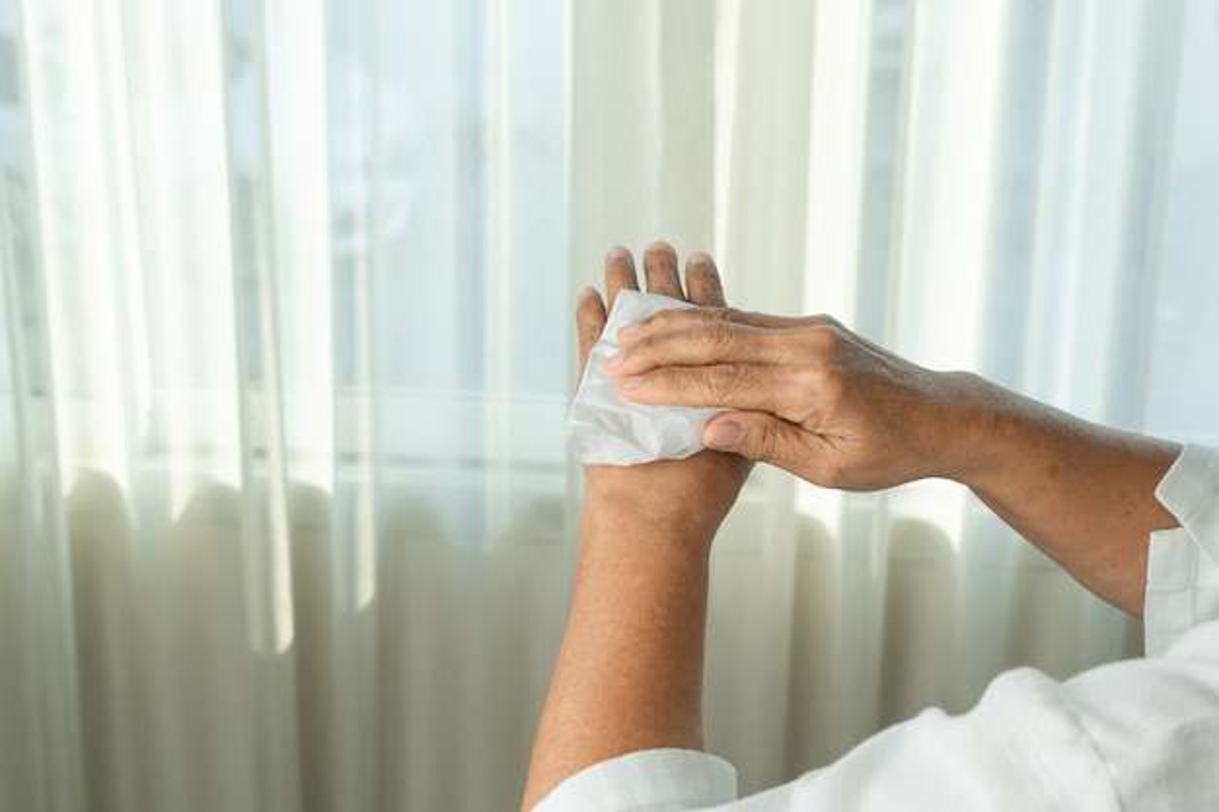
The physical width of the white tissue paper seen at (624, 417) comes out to 95 mm.
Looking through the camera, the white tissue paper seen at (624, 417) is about 1026 mm away.
